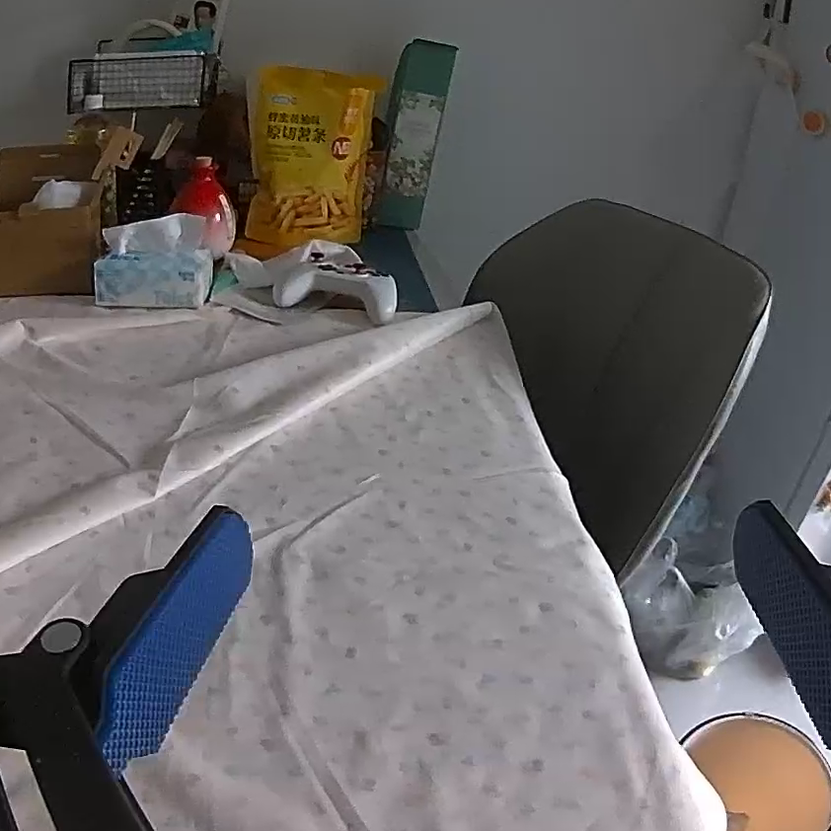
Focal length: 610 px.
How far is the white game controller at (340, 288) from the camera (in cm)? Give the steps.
Physical size ≈ 15.1 cm
Edge pixels: (277, 278), (397, 298)
Size in the image = √((397 - 277)² + (298 - 278)²) = 122 px
Distance from the camera = focal length × physical size / size in the image = 610 × 15.1 / 122 = 75.5 cm
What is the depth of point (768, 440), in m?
1.212
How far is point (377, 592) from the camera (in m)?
0.363
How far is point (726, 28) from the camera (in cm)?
114.4
